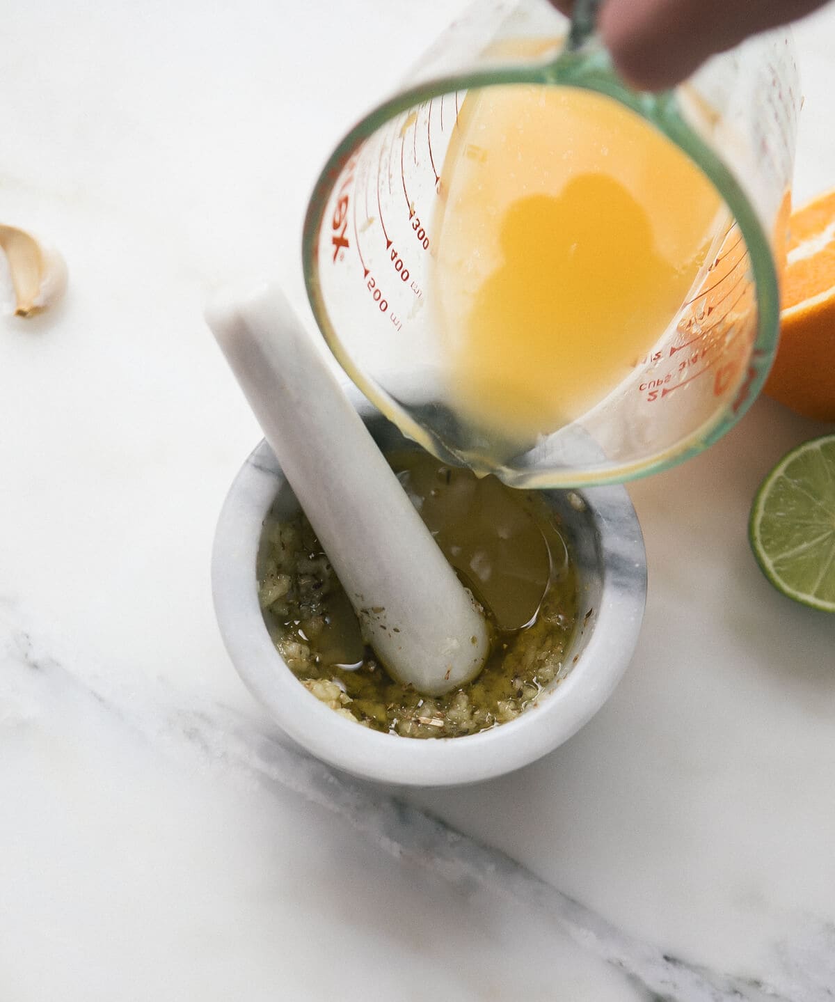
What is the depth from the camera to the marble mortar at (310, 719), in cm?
35.1
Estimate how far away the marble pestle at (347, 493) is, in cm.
36.0
